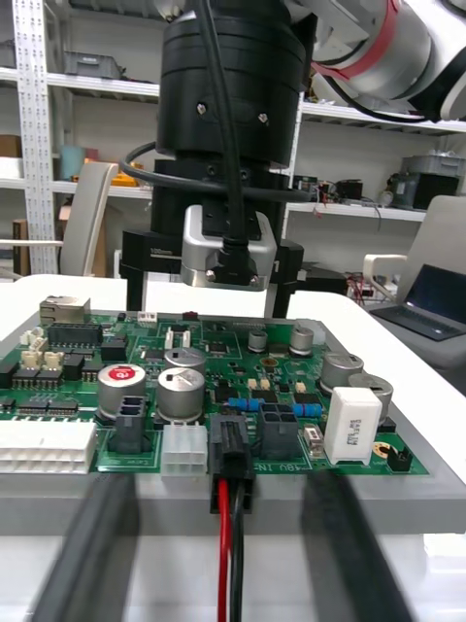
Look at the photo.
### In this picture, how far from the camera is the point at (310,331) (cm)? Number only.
22

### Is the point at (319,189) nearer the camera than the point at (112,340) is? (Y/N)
N

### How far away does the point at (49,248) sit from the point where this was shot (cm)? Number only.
230

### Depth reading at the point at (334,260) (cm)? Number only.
287

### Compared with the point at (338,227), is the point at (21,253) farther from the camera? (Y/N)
N

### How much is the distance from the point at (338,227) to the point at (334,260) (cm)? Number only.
25

